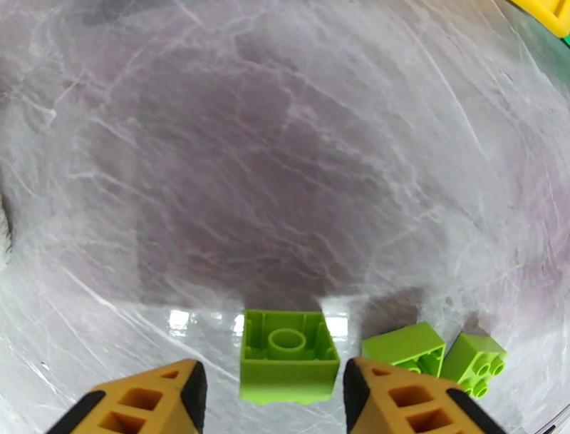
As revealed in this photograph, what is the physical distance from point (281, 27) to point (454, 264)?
0.119 metres

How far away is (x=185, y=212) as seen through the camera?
0.335 feet

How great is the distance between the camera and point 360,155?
0.101 metres

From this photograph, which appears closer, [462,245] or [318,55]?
[318,55]

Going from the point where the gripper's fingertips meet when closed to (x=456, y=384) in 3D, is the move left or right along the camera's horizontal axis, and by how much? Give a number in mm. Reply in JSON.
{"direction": "right", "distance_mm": 47}

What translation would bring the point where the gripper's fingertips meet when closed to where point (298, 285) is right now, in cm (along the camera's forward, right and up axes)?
(2.1, 0.6, 2.5)

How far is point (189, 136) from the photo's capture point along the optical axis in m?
0.096

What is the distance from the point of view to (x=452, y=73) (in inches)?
3.69

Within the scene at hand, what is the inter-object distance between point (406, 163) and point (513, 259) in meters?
0.087

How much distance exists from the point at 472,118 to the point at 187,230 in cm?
12.3

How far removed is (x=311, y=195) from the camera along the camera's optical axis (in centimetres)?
10.3

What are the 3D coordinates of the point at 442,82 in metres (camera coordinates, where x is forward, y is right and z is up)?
(0.095, 0.066, 0.056)

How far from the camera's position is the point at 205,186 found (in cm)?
10.0

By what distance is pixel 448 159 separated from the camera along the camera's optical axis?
0.102 meters

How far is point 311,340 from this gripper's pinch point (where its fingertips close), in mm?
19

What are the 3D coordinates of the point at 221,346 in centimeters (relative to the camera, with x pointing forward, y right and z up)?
(11.6, -2.3, -5.1)

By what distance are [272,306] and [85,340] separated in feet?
0.313

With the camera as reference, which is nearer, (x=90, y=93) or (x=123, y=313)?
(x=90, y=93)

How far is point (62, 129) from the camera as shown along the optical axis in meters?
0.091

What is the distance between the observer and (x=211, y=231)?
0.104m

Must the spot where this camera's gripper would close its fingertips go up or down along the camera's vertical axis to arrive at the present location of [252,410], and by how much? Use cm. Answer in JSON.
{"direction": "down", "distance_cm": 4.5}

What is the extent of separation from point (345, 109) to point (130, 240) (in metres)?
0.091

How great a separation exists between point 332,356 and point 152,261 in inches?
2.86

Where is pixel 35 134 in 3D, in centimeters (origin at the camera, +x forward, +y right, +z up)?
(9.0, -10.3, 3.8)
